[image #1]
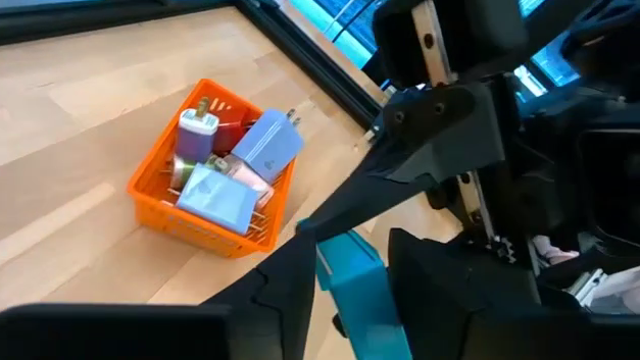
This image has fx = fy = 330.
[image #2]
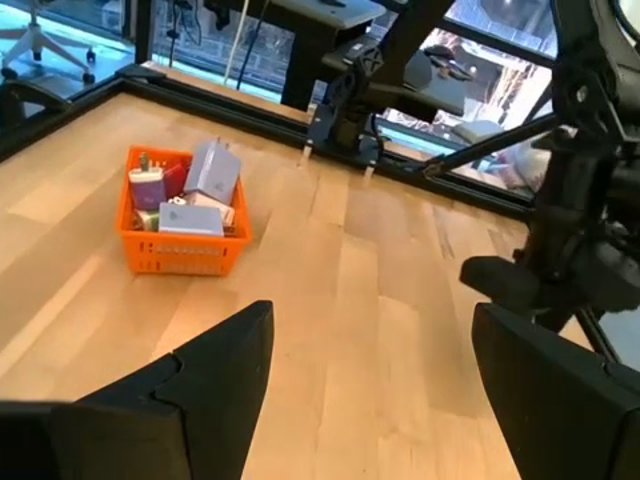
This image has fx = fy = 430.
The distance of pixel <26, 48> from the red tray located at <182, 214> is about 276.0 cm.
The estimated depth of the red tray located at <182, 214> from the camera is 39.5 cm.
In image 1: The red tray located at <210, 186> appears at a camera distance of 25.6 cm.
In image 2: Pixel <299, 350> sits 38.6 cm from the camera.
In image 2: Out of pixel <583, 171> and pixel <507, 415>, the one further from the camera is pixel <583, 171>.
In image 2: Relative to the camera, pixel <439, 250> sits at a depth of 60.1 cm.
